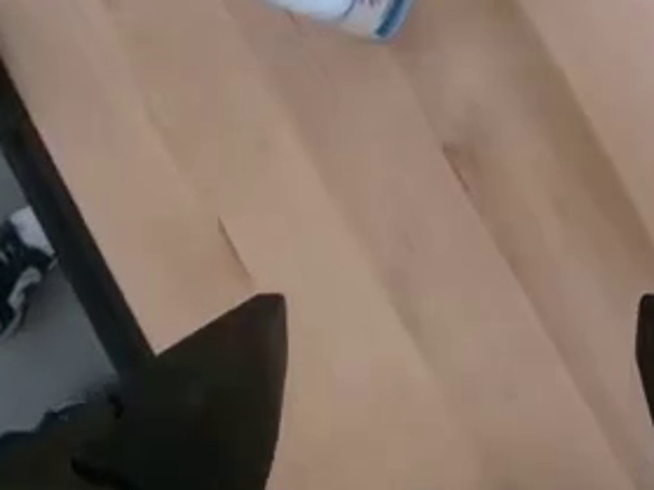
Of the two, pixel column 43, row 123 and pixel column 402, row 99, which one is farther back?
Answer: Pixel column 43, row 123 is further away.
depth from camera for pixel column 465, row 437
In inches, please.
Answer: I'd estimate 11.4 in.
What is the distance between the camera and pixel column 345, row 315? In inches, please.
Answer: Roughly 11.8 in.
Kindly provide the distance between pixel column 465, row 437 and pixel column 310, row 373. In inches, please.
Answer: Approximately 2.6 in.
So how far away from us is pixel column 69, row 237 in this picture? In inches, please.
Answer: Depth: 13.4 in.
If I'm looking through this camera, how far away is pixel column 310, row 373? In inches, please.
Answer: 12.2 in.
Please report the distance between the lens and pixel column 331, row 256. In inches, please.
Answer: It's roughly 11.8 in from the lens.
